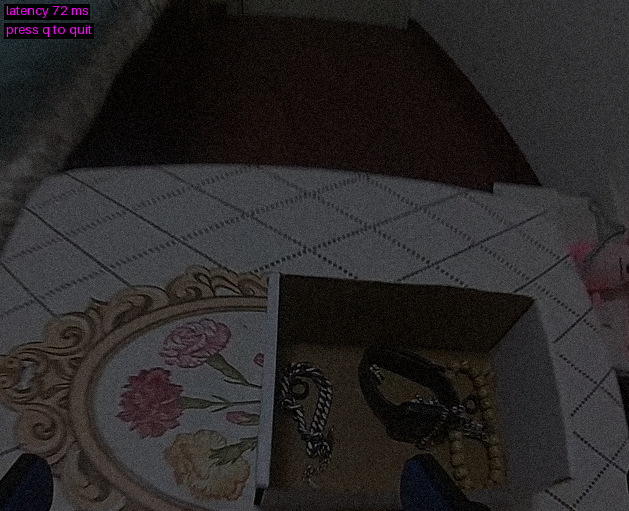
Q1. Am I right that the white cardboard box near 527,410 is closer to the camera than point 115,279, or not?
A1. yes

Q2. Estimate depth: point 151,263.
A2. 0.308m from the camera.

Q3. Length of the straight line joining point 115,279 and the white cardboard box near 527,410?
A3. Approximately 0.306m.

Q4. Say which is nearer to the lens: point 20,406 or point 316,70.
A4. Point 20,406 is nearer.

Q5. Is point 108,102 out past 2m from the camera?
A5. no

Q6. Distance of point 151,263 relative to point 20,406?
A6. It comes to 0.146m.

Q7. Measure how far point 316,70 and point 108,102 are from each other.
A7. 0.757m or so.

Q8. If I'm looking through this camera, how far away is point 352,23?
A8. 1.982m, roughly.

